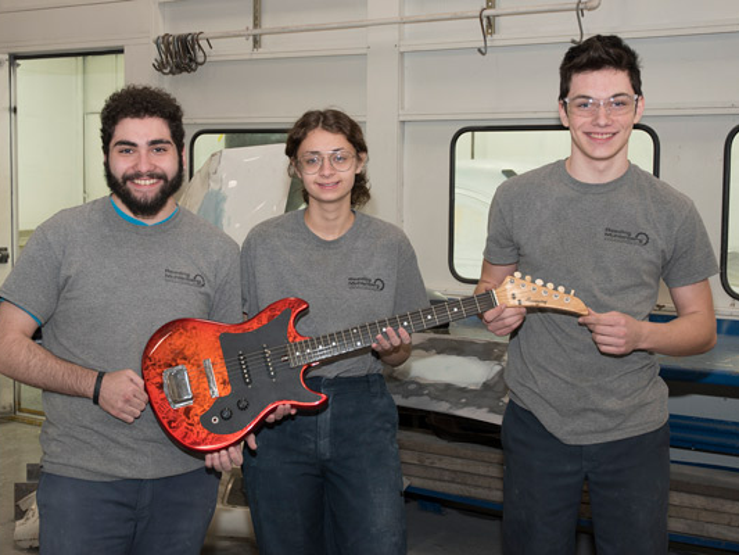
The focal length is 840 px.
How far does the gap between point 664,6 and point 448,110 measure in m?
1.33

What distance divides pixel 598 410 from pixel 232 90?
14.2ft

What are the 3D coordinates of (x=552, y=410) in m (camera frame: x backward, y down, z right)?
(-2.30, 0.36, 0.50)

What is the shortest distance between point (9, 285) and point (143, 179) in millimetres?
442

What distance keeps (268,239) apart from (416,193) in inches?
114

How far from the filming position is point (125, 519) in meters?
2.21

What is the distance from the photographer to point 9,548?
4.55 m

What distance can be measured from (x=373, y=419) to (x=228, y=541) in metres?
2.47

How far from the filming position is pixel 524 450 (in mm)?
2343

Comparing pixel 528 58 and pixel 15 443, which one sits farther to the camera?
pixel 15 443

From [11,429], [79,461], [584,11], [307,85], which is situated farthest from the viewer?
[11,429]

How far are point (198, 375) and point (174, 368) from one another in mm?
110

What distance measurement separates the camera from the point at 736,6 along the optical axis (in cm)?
438

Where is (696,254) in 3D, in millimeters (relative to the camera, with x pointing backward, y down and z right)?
(-2310, -63, 896)

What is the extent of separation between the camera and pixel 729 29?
4361 millimetres

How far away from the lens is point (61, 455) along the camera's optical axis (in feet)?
7.13

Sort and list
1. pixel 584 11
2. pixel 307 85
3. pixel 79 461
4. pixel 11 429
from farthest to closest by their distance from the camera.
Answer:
pixel 11 429 > pixel 307 85 > pixel 584 11 > pixel 79 461

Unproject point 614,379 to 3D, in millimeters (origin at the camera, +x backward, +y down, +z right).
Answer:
(-2296, 278, 669)

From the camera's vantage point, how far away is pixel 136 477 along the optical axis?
219 centimetres

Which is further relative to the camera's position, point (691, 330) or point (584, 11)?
point (584, 11)

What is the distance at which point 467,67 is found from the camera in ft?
16.7

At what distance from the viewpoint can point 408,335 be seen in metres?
2.53

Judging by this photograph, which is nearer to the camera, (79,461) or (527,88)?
(79,461)
